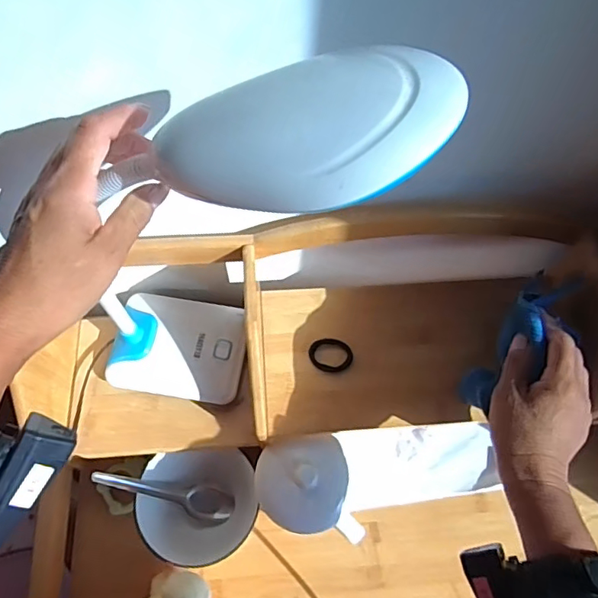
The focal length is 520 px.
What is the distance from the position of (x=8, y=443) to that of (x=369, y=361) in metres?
0.336

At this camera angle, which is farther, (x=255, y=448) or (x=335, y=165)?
(x=255, y=448)

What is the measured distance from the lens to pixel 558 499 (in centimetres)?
35.0

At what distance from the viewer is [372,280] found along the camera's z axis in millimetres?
588

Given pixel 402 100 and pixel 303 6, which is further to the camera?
pixel 303 6

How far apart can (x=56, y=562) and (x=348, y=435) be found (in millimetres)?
332

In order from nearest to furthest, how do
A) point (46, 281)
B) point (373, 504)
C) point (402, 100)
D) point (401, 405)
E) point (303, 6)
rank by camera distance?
point (402, 100), point (46, 281), point (303, 6), point (401, 405), point (373, 504)

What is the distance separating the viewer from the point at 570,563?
0.323 m

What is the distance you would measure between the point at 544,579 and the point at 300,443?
24.1cm

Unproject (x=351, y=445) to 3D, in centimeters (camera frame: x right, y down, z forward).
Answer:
(6.1, 17.2, 60.9)

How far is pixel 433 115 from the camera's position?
19.3 cm

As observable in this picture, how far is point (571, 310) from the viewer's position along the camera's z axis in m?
0.530

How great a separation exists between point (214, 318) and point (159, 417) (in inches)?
4.71

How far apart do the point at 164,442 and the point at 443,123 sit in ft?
1.492

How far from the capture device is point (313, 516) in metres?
0.487

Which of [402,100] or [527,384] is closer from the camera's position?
[402,100]

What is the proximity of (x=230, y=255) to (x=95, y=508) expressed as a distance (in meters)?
0.332

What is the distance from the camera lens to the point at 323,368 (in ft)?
1.735

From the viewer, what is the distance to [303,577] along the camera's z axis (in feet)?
1.835

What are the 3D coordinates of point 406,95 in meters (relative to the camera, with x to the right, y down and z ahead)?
(0.041, -0.076, 0.195)

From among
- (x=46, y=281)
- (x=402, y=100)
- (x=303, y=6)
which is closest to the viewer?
(x=402, y=100)

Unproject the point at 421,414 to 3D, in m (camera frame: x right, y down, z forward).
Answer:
(0.120, 0.113, 0.510)

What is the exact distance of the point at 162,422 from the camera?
21.61 inches
